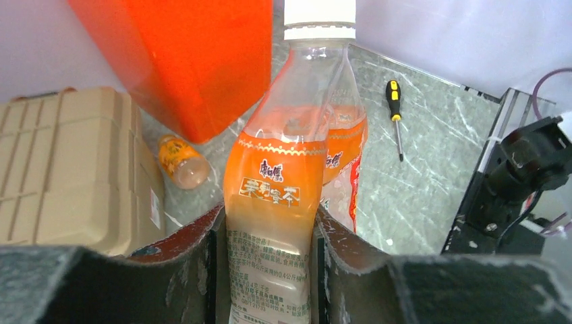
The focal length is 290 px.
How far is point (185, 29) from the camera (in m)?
0.38
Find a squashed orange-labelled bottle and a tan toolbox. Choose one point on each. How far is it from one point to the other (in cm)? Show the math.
Squashed orange-labelled bottle: at (276, 160), depth ≈ 10.5 cm
Tan toolbox: at (82, 189), depth ≈ 27.1 cm
Difference in the image plane ≈ 18.9 cm
Depth difference = 27.1 - 10.5 = 16.6 cm
Total distance = √(difference in the image plane² + depth difference²) = √(18.9² + 16.6²) = 25.2 cm
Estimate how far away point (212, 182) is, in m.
0.52
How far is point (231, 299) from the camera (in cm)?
12.0
